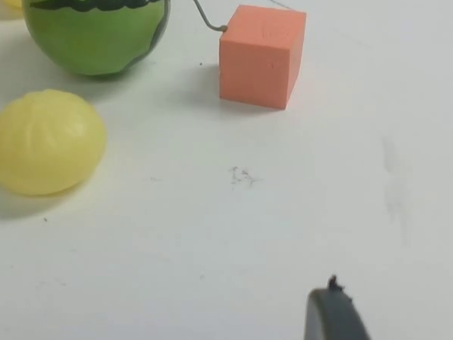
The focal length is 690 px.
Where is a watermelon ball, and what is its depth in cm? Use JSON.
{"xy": [97, 0], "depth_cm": 33.2}
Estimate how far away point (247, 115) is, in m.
0.347
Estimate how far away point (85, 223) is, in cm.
30.3
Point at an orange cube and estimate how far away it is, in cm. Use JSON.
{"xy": [261, 57], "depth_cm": 33.5}
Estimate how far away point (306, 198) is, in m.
0.304
